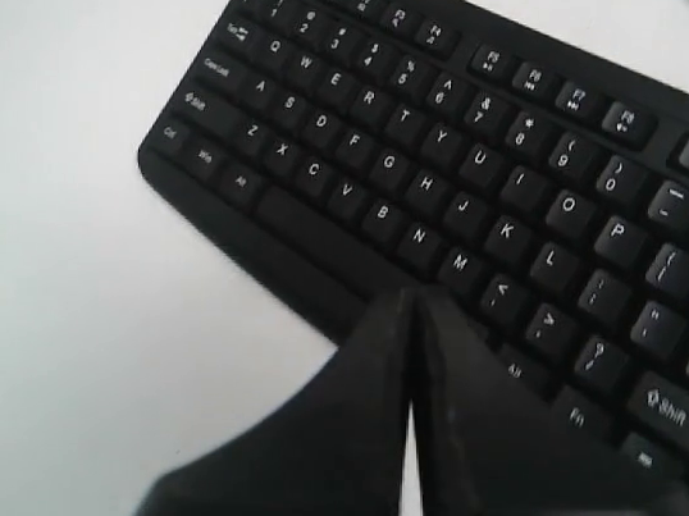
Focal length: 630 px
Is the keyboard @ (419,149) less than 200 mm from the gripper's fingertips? Yes
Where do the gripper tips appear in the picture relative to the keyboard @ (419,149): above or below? Below
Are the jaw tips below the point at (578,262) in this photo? Yes
